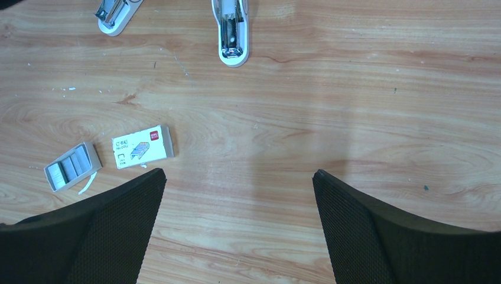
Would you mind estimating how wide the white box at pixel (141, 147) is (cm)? Best guess: 3.0 cm.
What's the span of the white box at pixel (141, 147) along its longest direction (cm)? I'd say 5.8 cm.
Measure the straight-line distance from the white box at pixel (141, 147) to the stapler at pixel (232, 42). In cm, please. 12.8 cm or so.
